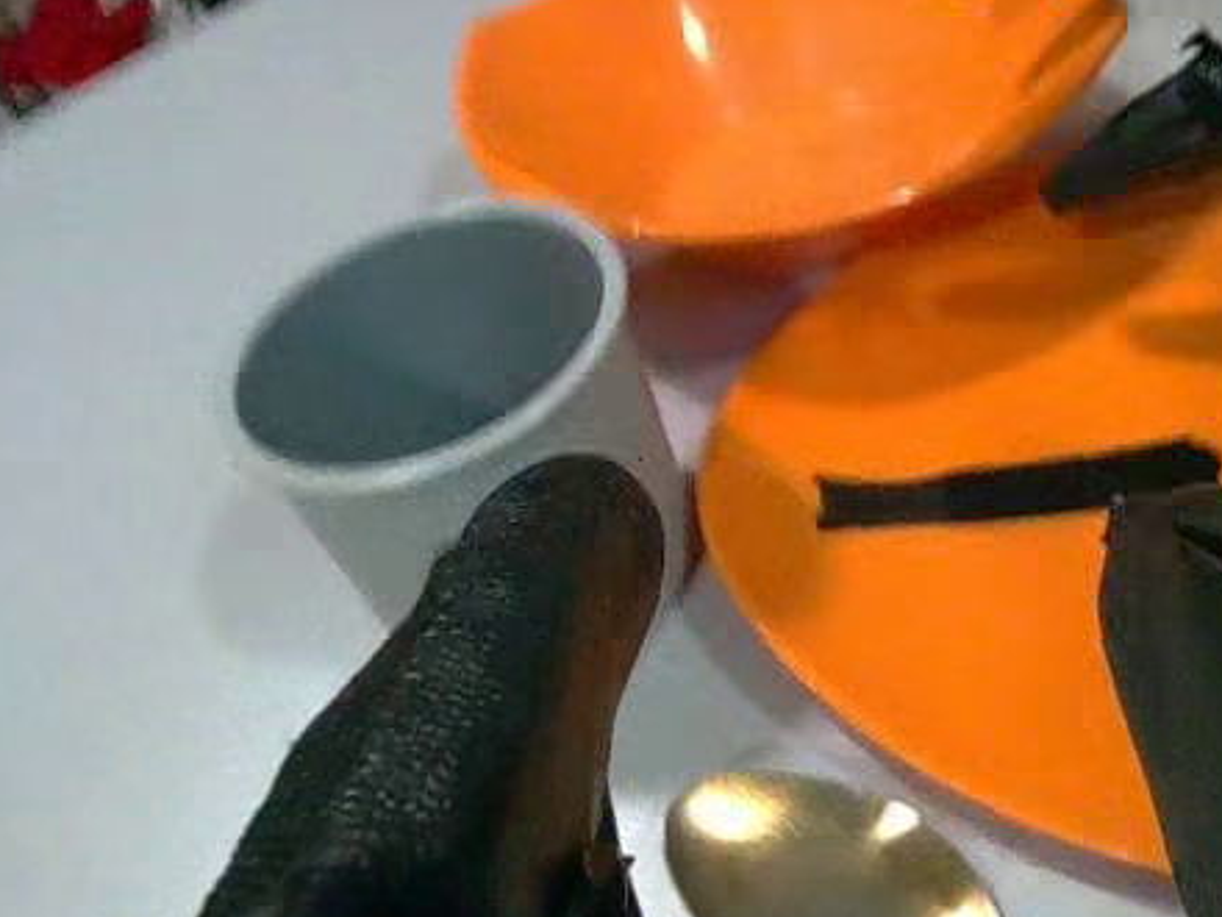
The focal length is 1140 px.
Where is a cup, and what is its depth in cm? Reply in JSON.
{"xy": [459, 354], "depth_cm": 26.8}
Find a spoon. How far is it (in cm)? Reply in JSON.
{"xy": [842, 910], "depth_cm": 20.4}
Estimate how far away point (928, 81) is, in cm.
36.6
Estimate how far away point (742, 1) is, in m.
0.397
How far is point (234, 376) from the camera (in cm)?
22.7
